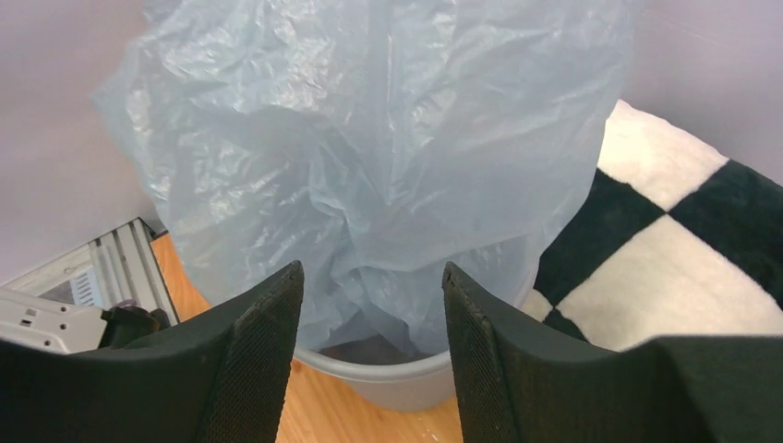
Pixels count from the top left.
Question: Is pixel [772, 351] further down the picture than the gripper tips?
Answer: Yes.

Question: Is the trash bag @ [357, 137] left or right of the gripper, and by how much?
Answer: 0.7cm to the left, roughly.

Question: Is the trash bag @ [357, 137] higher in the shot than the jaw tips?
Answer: Yes.

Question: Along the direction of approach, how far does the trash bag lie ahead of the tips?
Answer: Approximately 5.2cm.

